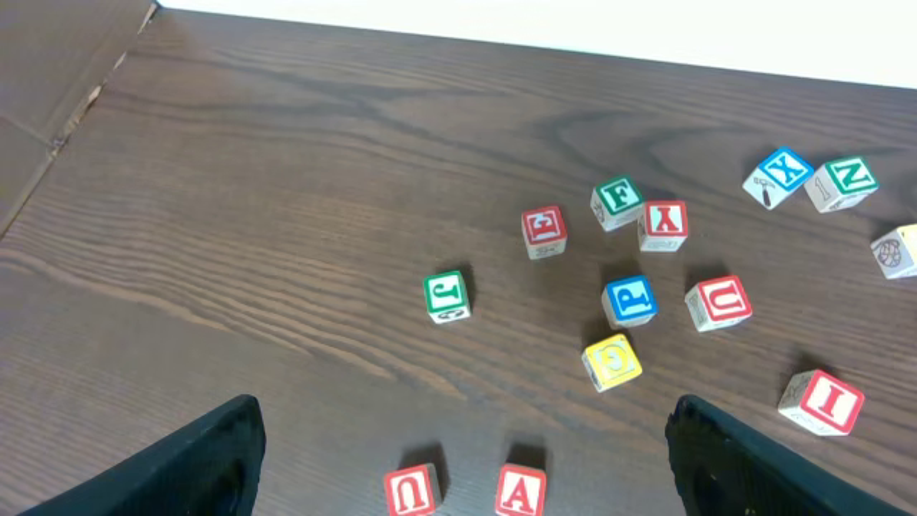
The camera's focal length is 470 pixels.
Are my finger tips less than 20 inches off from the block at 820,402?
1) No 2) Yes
2
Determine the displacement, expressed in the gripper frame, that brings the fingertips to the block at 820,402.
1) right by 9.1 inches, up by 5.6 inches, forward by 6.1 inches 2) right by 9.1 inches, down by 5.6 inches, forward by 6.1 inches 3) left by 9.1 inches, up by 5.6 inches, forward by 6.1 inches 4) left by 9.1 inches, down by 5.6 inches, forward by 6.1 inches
2
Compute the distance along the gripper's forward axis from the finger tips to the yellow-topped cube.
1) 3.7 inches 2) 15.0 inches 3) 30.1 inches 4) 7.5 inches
4
